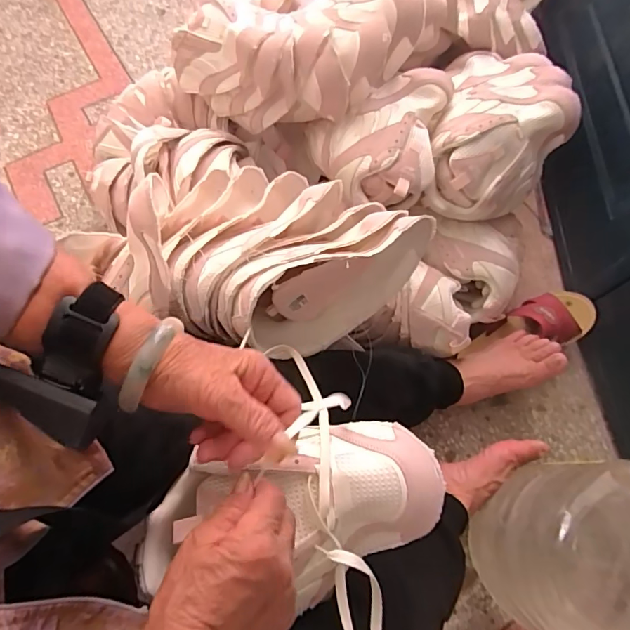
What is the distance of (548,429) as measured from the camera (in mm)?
733

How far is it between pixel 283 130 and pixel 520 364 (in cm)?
55.3

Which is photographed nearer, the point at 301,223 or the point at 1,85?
the point at 301,223

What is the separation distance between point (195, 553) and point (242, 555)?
0.094ft

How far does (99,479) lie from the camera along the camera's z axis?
32.7 centimetres

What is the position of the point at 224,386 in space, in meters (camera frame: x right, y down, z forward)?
(-0.055, 0.043, 0.280)

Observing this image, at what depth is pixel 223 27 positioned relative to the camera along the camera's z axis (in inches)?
24.97

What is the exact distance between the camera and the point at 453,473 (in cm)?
64.1

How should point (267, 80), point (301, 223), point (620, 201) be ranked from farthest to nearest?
point (620, 201)
point (267, 80)
point (301, 223)

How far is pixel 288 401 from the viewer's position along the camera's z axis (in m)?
0.32

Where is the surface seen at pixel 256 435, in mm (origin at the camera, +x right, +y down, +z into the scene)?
(-35, 72, 278)

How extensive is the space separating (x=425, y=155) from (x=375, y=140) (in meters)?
0.07

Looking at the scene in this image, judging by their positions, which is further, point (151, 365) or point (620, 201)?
point (620, 201)

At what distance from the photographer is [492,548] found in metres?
0.61

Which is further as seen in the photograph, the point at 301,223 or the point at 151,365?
the point at 301,223

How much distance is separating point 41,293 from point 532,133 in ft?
2.06

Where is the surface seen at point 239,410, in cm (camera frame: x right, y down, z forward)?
(-4.6, 5.7, 27.9)

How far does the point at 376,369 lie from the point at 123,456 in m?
0.32

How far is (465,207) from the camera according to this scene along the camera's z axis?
65.7 centimetres

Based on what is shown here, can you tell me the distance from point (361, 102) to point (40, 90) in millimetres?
742

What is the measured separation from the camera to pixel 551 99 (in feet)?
2.04

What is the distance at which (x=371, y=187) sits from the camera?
0.64 m

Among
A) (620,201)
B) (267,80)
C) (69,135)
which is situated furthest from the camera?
(69,135)
